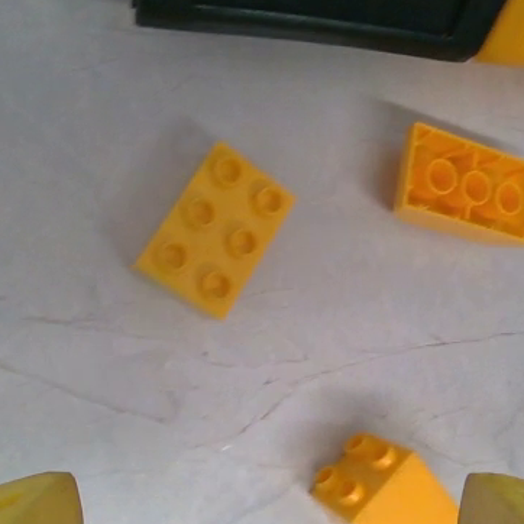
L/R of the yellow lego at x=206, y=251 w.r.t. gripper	left
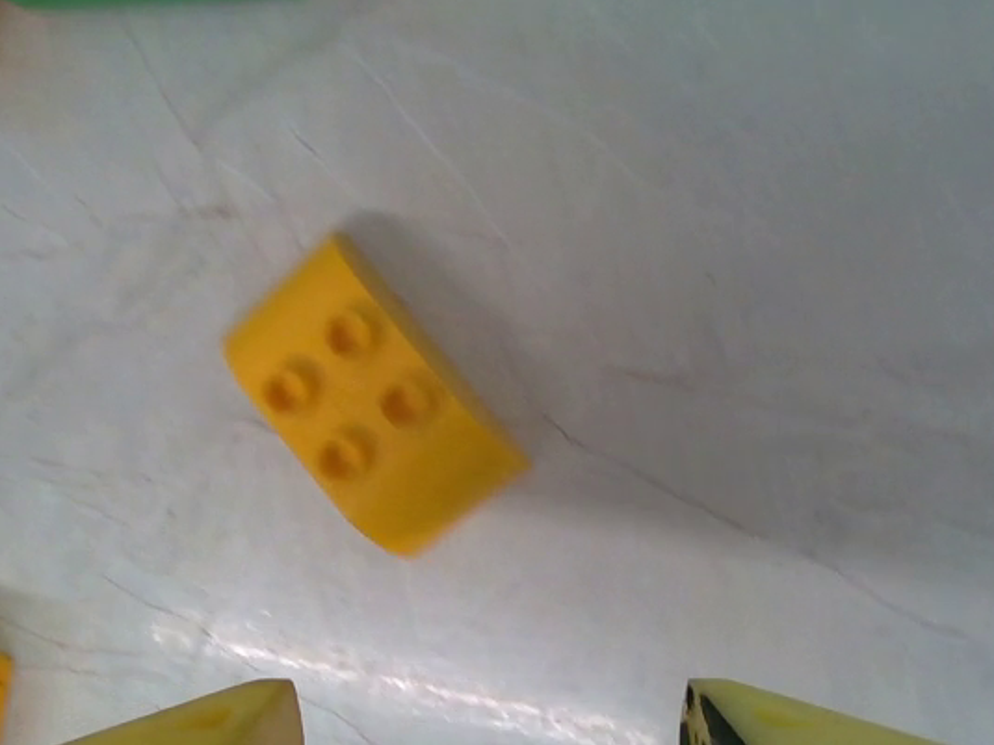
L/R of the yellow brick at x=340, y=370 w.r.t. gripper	left
